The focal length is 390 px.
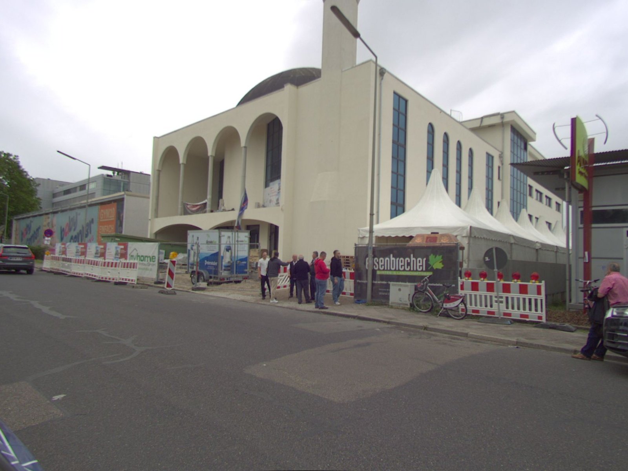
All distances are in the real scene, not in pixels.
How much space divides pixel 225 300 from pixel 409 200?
46.1ft

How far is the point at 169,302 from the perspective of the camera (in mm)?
11453

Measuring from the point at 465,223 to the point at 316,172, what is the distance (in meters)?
9.92

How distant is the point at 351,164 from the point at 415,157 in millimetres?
5400

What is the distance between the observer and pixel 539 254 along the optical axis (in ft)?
73.1

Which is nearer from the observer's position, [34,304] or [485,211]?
[34,304]

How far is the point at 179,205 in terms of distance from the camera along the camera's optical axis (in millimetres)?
37060

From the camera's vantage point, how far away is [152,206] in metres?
35.2

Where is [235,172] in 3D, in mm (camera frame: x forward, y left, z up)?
(30257, 6066, 4757)

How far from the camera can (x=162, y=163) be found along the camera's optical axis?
35883mm

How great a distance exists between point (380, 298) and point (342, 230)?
8.79 meters

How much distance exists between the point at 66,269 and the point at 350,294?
1833 centimetres

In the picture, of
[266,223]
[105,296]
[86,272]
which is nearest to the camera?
[105,296]

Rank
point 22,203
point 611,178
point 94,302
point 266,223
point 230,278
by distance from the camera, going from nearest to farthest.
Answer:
point 94,302 → point 611,178 → point 230,278 → point 266,223 → point 22,203

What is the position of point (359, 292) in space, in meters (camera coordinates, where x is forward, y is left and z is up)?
(13.24, -1.52, -1.85)

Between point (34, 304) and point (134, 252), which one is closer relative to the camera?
point (34, 304)

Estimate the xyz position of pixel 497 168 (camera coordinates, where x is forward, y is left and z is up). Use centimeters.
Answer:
(3613, -1677, 596)

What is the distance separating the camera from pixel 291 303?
1351 cm

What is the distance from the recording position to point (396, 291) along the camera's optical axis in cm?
1214

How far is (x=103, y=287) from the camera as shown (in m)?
16.2

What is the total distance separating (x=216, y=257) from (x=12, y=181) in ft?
270

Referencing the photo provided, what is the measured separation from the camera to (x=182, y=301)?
39.6 feet

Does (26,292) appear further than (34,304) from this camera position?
Yes
